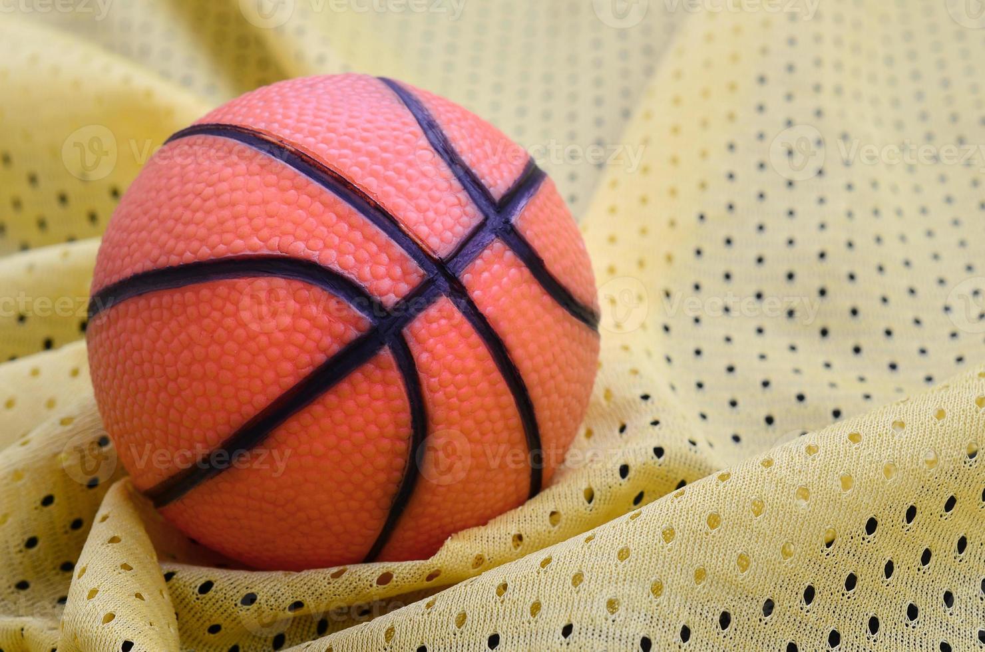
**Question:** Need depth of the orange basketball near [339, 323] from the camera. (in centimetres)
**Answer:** about 16.1 centimetres

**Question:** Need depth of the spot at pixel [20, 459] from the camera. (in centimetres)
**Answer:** about 19.0 centimetres

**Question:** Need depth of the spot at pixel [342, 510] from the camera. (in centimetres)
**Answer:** about 16.8 centimetres

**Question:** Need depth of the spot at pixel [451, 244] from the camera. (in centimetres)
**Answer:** about 16.5 centimetres

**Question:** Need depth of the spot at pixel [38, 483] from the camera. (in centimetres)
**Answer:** about 19.0 centimetres

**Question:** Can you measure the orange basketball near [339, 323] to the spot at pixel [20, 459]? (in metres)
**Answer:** about 0.064 metres

